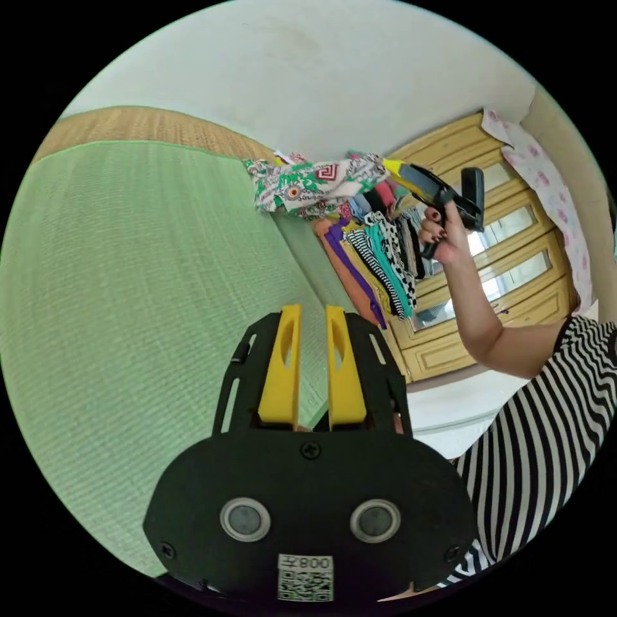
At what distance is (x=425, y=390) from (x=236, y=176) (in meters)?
2.08

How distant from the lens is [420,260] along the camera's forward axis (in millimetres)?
856

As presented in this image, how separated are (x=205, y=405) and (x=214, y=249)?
0.24 metres

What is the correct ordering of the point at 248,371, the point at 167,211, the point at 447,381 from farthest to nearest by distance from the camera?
the point at 447,381, the point at 167,211, the point at 248,371

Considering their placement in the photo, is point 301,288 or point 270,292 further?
point 301,288

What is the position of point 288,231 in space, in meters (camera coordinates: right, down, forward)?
(-0.062, -0.240, 0.490)

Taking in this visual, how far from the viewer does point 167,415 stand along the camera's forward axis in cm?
14.1

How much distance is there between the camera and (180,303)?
205 millimetres

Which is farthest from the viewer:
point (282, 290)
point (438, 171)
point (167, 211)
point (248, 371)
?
point (438, 171)

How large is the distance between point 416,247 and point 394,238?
1.246 feet

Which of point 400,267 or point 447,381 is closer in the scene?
point 400,267

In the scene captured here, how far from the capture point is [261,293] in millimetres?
318

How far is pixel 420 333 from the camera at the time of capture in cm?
130.9

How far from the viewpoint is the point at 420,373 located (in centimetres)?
143.4

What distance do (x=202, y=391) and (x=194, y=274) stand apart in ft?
0.54

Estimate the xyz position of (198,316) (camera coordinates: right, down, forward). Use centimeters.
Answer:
(-15.0, 0.3, 21.9)

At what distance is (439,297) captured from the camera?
115.1cm

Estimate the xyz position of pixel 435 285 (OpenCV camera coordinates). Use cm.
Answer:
(91.8, -21.1, 114.3)

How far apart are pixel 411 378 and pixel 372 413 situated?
177.7 cm

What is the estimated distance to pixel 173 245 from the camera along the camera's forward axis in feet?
0.71

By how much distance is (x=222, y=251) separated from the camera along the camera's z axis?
0.927 ft

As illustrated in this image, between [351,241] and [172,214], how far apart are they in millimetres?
525

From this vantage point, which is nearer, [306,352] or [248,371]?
[248,371]
